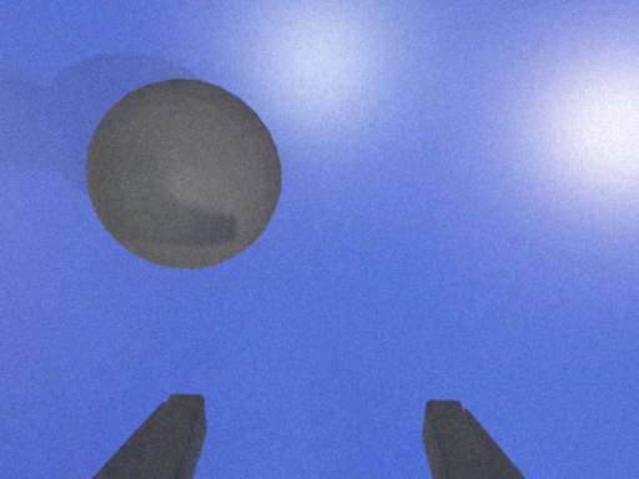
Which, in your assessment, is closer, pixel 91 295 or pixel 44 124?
pixel 44 124

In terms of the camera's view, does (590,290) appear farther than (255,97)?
Yes

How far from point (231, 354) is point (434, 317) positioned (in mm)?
103

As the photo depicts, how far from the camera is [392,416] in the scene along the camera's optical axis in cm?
25.3

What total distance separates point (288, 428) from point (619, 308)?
0.174 meters

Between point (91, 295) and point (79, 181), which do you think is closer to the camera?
point (79, 181)

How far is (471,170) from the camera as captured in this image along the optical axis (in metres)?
0.200

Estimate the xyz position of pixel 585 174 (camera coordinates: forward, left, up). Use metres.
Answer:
(0.199, -0.110, 0.027)

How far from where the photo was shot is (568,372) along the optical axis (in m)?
0.237

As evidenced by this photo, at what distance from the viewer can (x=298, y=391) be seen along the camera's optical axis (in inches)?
9.82

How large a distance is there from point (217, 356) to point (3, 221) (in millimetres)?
118

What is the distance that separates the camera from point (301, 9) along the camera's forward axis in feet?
0.591

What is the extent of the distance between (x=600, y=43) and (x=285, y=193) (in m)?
0.135

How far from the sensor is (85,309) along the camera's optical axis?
0.237 m

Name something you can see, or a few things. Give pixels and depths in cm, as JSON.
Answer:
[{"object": "ball", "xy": [182, 174], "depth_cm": 14.0}]

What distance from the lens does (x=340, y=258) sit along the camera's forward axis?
219 millimetres

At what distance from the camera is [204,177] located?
0.466 ft

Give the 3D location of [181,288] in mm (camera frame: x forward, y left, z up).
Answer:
(229, 66, -24)
